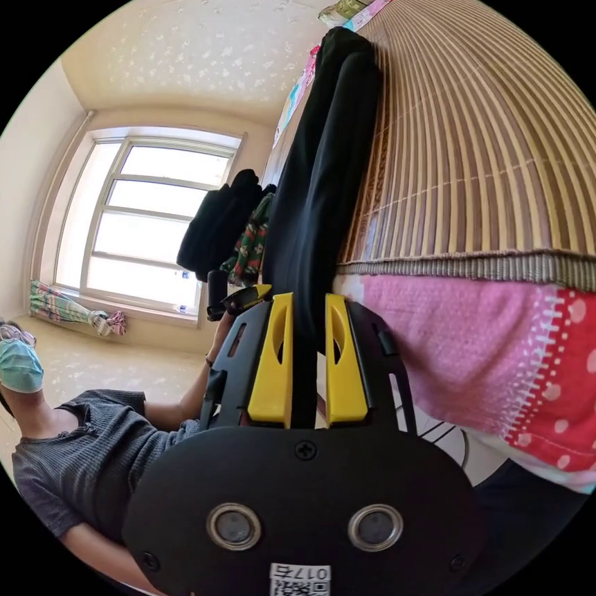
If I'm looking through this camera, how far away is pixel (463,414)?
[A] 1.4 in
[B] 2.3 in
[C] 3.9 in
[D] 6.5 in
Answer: B
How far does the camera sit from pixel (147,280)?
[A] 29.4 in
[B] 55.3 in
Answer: B
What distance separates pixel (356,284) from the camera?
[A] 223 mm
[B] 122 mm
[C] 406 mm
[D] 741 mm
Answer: B
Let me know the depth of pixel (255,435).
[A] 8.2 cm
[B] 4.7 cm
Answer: B
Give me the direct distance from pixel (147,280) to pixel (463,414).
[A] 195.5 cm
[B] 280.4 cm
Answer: A
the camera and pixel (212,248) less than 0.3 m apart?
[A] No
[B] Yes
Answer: A
